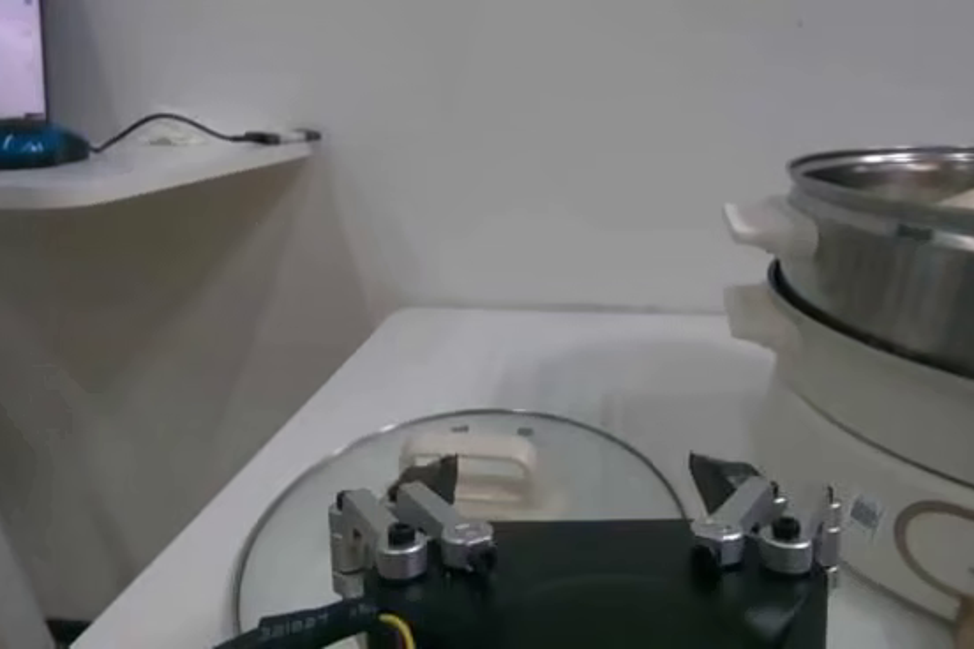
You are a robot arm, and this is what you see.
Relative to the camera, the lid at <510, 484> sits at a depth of 14 inches.
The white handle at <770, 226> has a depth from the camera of 13 inches.
